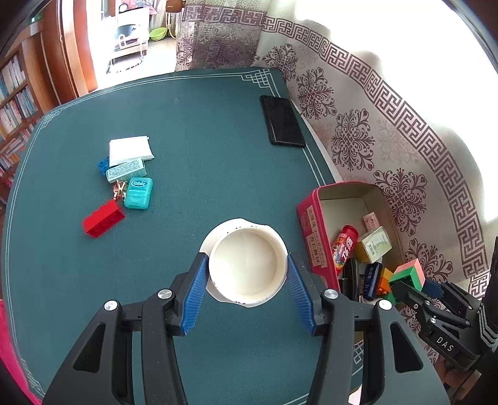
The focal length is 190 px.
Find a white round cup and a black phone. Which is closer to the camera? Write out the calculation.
White round cup: at (248, 259), depth ≈ 11.9 cm
Black phone: at (284, 131), depth ≈ 36.9 cm
Comparison: 11.9 < 36.9
Answer: white round cup
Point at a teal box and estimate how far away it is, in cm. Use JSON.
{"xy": [137, 198], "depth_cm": 24.5}
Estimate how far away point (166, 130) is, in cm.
32.3
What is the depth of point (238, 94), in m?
0.406
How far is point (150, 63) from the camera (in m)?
1.822
